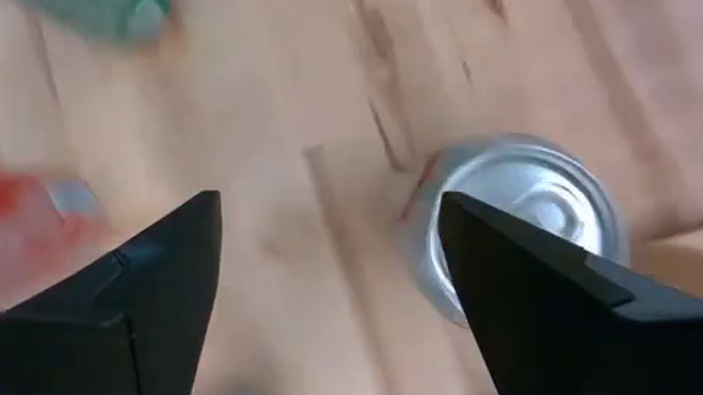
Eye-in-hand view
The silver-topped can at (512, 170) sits 0.060 m from the gripper's fingertips.
